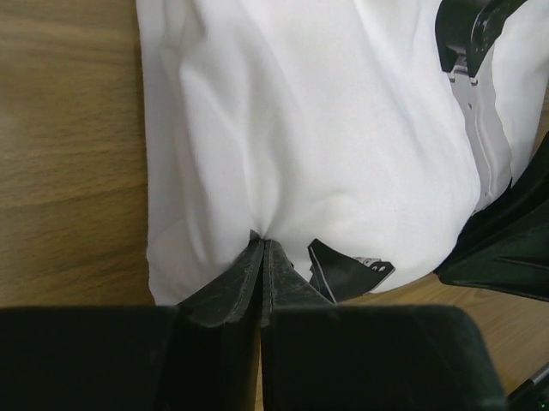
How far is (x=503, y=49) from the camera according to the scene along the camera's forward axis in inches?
7.80

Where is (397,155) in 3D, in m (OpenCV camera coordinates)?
(0.062, -0.028, 0.172)

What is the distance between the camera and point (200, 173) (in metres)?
0.123

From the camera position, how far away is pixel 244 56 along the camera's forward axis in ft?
0.411

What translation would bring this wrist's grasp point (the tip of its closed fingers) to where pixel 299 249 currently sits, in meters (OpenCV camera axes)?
(0.016, 0.002, 0.005)

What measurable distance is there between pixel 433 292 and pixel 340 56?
0.621ft

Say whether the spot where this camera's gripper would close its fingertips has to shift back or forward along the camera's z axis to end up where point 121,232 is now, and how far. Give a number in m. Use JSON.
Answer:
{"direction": "back", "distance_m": 0.022}

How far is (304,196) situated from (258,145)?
30mm

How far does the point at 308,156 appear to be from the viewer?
145 mm

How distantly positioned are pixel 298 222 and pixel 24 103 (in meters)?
0.108

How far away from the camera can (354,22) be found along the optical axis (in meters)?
0.149

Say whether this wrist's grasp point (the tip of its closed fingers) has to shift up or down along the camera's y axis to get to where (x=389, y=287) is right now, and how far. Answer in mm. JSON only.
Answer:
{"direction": "down", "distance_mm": 27}

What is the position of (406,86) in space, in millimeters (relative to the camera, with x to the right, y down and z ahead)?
(67, -64, 174)

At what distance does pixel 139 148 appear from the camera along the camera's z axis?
0.404 feet

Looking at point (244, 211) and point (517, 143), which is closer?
point (244, 211)

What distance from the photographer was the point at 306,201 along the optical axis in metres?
0.150

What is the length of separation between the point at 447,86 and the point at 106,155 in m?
0.178

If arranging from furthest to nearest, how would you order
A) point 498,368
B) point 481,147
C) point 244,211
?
1. point 481,147
2. point 244,211
3. point 498,368

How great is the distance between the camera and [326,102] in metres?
0.149

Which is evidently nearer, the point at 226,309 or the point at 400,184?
the point at 226,309

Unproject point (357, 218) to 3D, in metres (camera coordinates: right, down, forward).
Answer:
(0.039, 0.004, 0.164)

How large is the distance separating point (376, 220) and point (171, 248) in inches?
3.91

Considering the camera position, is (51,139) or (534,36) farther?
(534,36)

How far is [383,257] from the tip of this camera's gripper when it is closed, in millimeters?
68

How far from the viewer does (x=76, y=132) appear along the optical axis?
111mm

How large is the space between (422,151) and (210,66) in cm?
12.1

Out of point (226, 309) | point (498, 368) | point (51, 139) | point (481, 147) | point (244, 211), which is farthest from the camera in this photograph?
point (481, 147)
